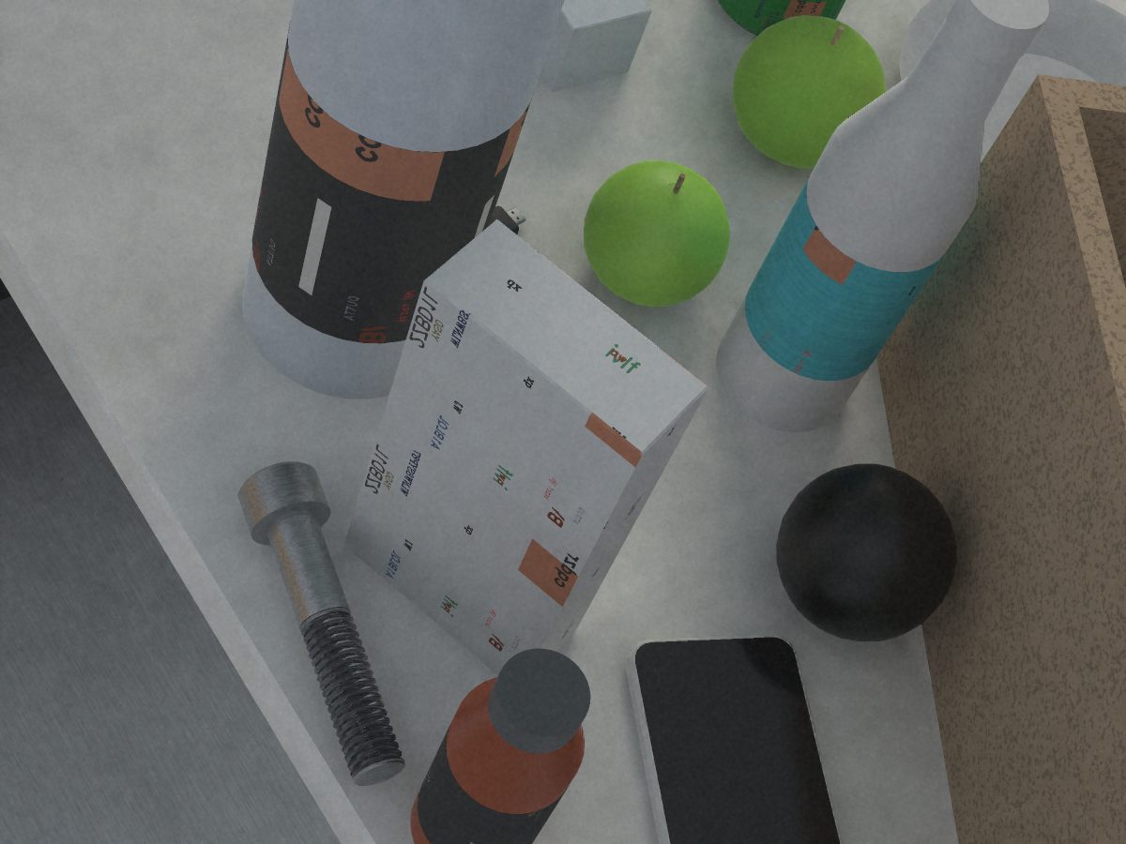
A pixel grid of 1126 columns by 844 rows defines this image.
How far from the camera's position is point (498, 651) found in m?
0.716

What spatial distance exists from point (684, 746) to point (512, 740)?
138 mm

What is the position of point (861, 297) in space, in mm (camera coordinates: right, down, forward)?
(115, -48, 744)

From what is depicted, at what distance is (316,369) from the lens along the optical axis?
30.09 inches

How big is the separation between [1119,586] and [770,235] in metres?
0.294

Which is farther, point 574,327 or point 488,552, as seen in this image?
point 488,552

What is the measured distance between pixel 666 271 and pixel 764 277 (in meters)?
0.044

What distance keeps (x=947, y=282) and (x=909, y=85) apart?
125mm

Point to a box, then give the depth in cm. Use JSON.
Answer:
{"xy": [514, 449], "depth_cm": 62.7}

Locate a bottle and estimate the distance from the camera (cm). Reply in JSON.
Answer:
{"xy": [506, 755], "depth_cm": 60.8}

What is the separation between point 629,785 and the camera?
0.717m

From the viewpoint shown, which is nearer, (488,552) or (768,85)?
(488,552)

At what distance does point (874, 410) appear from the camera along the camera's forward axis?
841 mm

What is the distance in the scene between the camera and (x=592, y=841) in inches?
27.63

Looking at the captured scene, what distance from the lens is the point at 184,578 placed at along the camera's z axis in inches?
29.38

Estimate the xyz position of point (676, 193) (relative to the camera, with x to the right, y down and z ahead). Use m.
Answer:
(0.047, -0.095, 0.802)

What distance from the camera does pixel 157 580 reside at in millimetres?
1555

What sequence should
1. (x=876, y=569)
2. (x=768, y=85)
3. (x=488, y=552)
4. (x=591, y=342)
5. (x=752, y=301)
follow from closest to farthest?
(x=591, y=342), (x=488, y=552), (x=876, y=569), (x=752, y=301), (x=768, y=85)

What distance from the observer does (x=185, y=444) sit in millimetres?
750
